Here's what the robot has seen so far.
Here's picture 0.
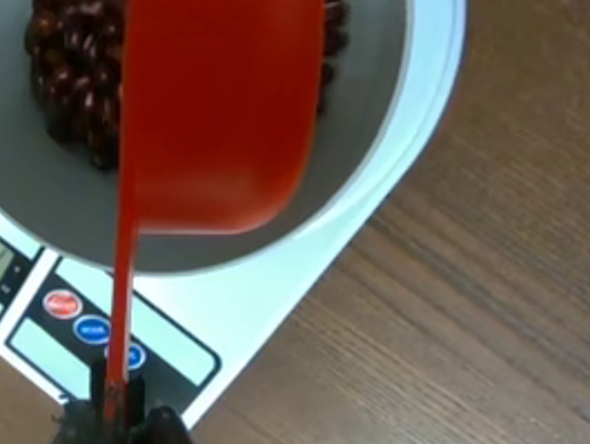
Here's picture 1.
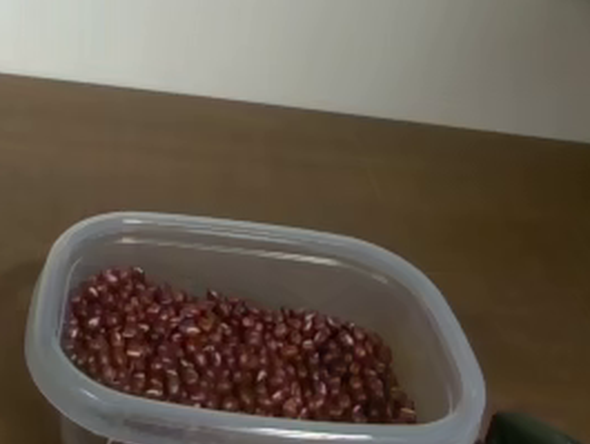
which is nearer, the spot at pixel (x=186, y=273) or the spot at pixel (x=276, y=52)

The spot at pixel (x=186, y=273) is nearer the lens.

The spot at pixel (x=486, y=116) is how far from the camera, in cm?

Maybe 68.1 centimeters.

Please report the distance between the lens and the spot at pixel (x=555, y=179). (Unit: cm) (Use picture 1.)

Looks like 63.2 centimeters.

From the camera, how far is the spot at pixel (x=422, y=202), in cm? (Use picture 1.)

Close to 54.8 centimeters.

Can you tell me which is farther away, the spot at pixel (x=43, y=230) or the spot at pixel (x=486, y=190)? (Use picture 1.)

It's the spot at pixel (x=486, y=190).

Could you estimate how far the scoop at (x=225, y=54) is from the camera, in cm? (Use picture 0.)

I'd estimate 9.8 centimeters.

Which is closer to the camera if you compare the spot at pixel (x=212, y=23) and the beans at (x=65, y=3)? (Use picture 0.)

It's the spot at pixel (x=212, y=23).

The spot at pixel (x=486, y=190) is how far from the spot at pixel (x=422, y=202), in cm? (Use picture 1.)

It comes to 6.7 centimeters.

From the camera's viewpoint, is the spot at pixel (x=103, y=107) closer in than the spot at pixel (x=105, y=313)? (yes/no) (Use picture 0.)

Yes

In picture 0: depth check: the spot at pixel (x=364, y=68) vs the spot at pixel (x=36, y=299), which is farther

Looks like the spot at pixel (x=36, y=299).

